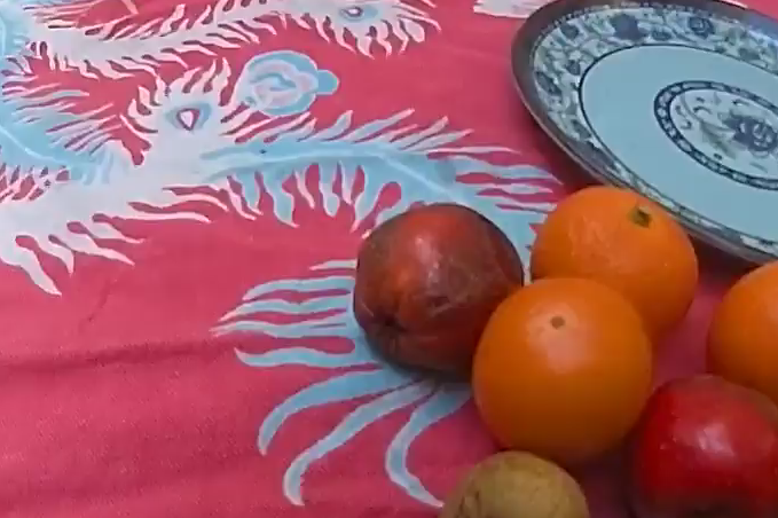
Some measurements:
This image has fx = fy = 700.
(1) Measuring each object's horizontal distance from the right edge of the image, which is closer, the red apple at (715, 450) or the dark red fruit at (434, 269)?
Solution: The red apple
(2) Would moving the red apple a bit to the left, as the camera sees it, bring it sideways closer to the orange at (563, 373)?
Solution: Yes
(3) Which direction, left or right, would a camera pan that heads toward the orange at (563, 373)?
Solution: Right
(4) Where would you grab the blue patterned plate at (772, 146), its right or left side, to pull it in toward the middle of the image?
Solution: Left
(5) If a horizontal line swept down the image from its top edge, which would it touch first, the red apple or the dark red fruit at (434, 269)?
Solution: The dark red fruit
